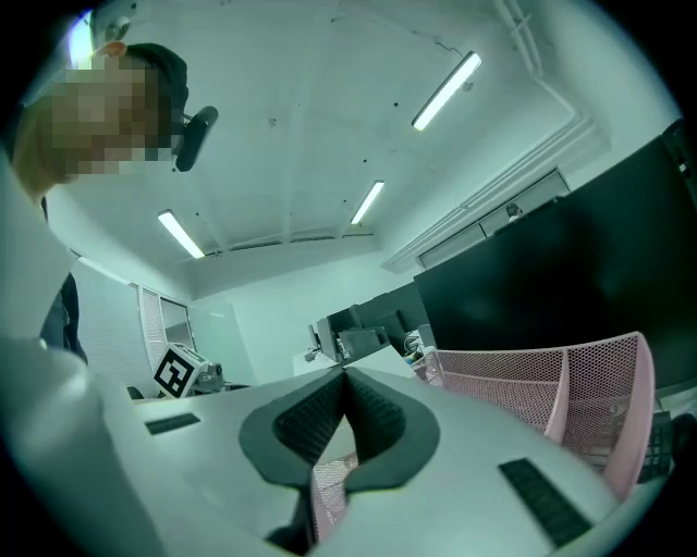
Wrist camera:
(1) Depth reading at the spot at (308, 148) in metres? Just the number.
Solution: 1.94
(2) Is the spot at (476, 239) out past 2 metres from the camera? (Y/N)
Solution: Y
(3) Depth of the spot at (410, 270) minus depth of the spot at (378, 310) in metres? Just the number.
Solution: 3.00
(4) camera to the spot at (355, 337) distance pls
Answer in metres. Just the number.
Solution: 1.28
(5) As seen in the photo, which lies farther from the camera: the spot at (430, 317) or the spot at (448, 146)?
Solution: spot at (448, 146)
